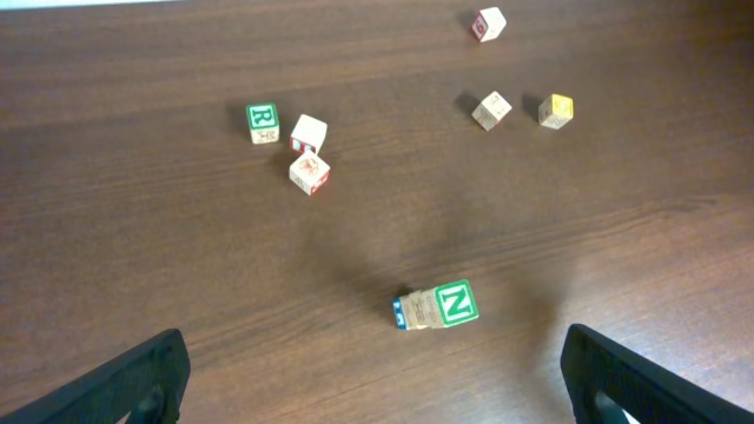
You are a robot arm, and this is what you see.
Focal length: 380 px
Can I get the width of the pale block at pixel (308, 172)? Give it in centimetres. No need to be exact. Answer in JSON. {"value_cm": 4}
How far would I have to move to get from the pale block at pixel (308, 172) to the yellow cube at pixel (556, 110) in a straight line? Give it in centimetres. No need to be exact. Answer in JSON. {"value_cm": 33}
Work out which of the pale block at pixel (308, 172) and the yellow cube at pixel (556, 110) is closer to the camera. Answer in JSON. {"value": "pale block"}
